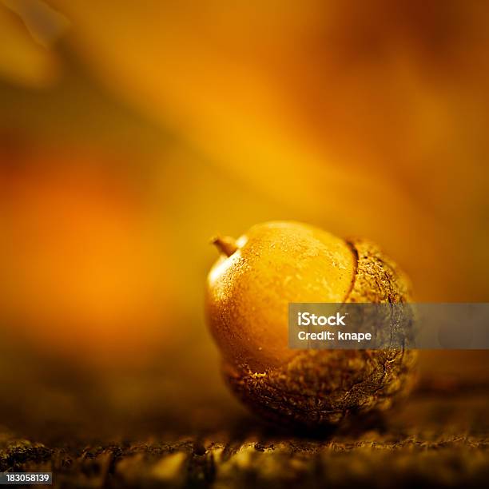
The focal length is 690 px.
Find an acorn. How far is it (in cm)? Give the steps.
Position in the image: (264, 324)
Opposite edges: (242, 236), (363, 413)
Size in pixels = √((363 - 242)² + (413 - 236)²) = 214 px
Physical size ≈ 2.0 cm
Distance from the camera = focal length × physical size / size in pixels = 690 × 2.0 / 214 = 6.4 cm
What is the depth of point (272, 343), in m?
0.063
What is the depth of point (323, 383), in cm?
6.2
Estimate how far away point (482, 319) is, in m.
0.077
